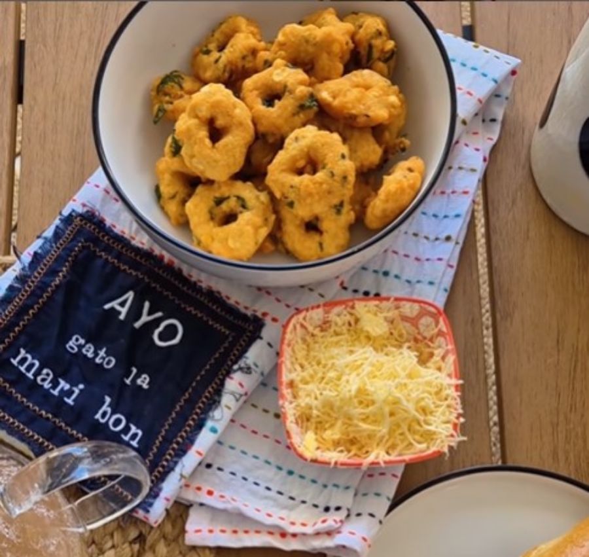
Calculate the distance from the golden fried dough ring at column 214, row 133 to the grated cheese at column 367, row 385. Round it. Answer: roughly 7in
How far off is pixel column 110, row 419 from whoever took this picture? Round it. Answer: roughly 35in
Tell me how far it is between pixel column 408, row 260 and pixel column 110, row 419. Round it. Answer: roughly 8in
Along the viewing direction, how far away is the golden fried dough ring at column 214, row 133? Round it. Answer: roughly 34in
